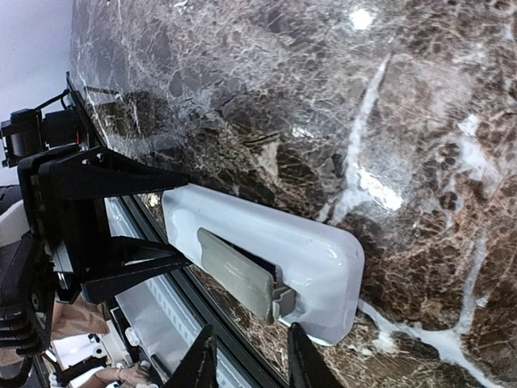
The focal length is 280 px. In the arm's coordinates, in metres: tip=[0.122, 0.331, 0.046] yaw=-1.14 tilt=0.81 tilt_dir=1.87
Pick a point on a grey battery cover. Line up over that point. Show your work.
Grey battery cover: pixel (235, 276)
Where the gripper would land: (267, 324)
Error right in the image ≈ -0.021 m
Error up in the image ≈ 0.012 m
Image right, in the arm's axes = (cos(yaw), sin(yaw)) = (cos(-1.14), sin(-1.14)) = (0.418, -0.909)
Image up, in the arm's axes = (-sin(yaw), cos(yaw)) = (0.909, 0.418)
Move = error right × image right + error up × image up = -0.021 × (0.418, -0.909) + 0.012 × (0.909, 0.418) = (0.002, 0.024) m
Target = tip + move = (0.122, 0.331) + (0.002, 0.024) = (0.124, 0.355) m
Distance to move = √(0.002² + 0.024²) = 0.024 m
Lined up before moving (within 0.02 m)? 0.024 ≥ 0.02, so no
